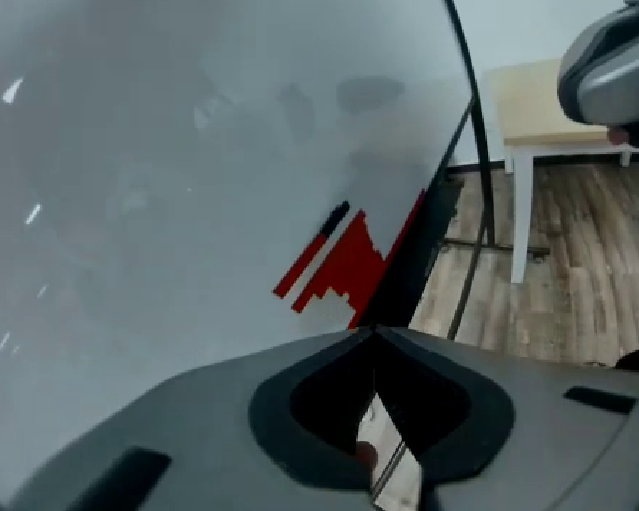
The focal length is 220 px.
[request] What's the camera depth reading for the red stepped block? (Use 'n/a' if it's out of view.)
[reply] 0.21m.
